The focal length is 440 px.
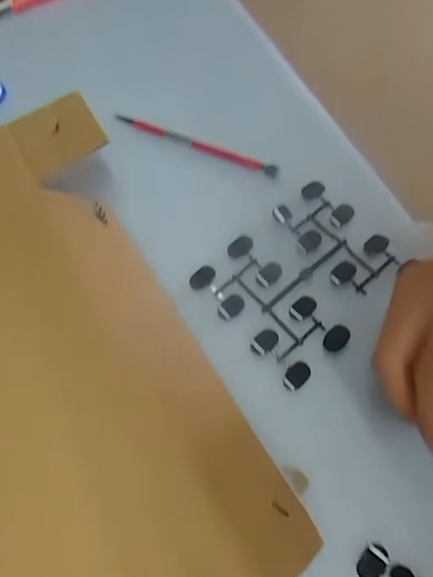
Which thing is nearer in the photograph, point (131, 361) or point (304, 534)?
point (304, 534)

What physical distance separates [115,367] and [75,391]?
3.2 centimetres

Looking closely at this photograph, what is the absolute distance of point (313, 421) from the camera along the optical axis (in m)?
0.267

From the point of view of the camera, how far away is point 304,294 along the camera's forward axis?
11.51 inches

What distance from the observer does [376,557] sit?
0.780 feet

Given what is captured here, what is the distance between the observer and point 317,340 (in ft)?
0.922

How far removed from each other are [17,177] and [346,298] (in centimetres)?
22.8

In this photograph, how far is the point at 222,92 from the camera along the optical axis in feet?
1.209

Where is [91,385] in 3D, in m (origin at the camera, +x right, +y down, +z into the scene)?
(-0.086, 0.067, 0.306)

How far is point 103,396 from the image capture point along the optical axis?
30.7 cm

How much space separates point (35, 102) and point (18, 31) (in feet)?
0.280

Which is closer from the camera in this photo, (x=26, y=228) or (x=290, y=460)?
(x=290, y=460)

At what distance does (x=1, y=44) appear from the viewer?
44.1 centimetres

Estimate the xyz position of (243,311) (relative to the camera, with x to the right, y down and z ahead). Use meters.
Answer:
(0.018, 0.015, 0.291)

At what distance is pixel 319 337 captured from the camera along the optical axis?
0.281m

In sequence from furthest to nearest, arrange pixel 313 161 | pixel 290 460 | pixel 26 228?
pixel 313 161 > pixel 26 228 > pixel 290 460

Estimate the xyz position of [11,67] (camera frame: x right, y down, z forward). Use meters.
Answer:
(-0.213, -0.230, 0.462)

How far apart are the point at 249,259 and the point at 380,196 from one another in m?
0.366

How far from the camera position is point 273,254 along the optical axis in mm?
302

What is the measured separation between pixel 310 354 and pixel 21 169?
8.64 inches

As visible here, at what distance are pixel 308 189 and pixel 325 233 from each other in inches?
1.47

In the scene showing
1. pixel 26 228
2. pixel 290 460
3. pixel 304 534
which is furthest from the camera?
pixel 26 228
